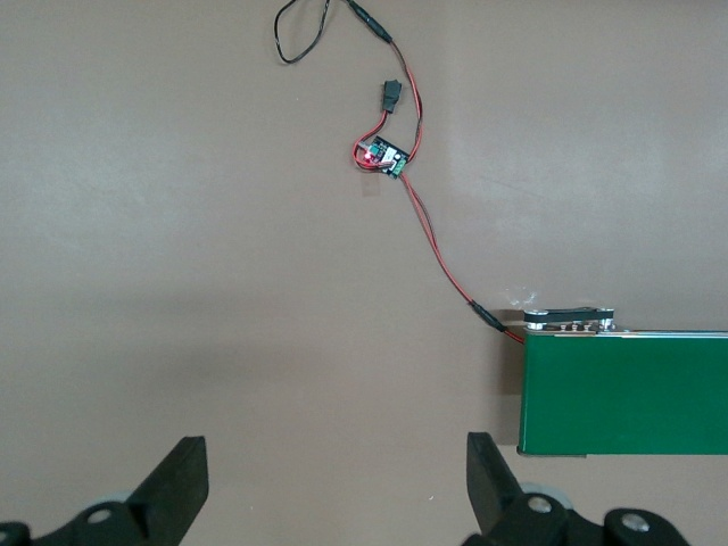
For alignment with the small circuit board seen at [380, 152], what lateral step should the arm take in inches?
Best guess: 1.0 inches right.
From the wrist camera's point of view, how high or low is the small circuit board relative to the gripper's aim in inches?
7.2 inches up in the wrist view.
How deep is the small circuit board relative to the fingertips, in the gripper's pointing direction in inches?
16.0 inches or so.
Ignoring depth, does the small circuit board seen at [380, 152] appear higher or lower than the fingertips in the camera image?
In the camera image, the small circuit board seen at [380, 152] appears higher than the fingertips.
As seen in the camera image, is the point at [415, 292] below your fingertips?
No.
